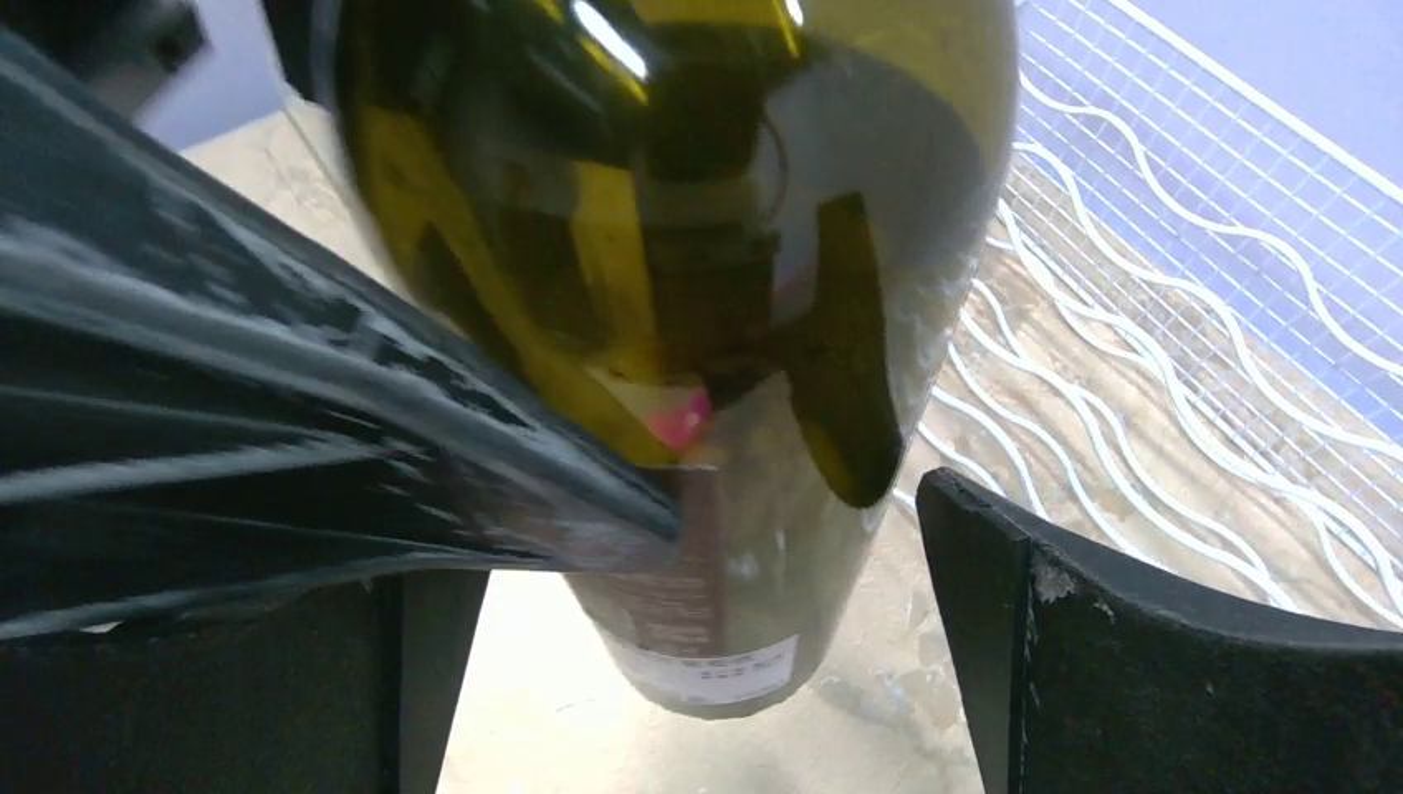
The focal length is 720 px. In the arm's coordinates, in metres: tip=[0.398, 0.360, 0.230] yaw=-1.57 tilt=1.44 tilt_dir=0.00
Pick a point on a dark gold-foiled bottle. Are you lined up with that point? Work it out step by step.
Dark gold-foiled bottle: pixel (679, 182)
Where the gripper would land if it went straight down: (713, 679)
Error right in the image ≈ -0.001 m
Error up in the image ≈ -0.012 m (measured parallel to the ground, though from here the point appears above the landing spot)
Image right, in the arm's axes = (cos(yaw), sin(yaw)) = (cos(-1.57), sin(-1.57)) = (0.001, -1.000)
Image up, in the arm's axes = (-sin(yaw), cos(yaw)) = (1.000, 0.001)
Move = error right · image right + error up · image up = -0.001 · (0.001, -1.000) + (-0.012) · (1.000, 0.001) = (-0.012, 0.001) m
Goal = tip + move = (0.398, 0.360) + (-0.012, 0.001) = (0.386, 0.361) m
Distance to move = √((-0.012)² + 0.001²) = 0.012 m
Lined up (within 0.02 m)? 0.012 < 0.02, so yes
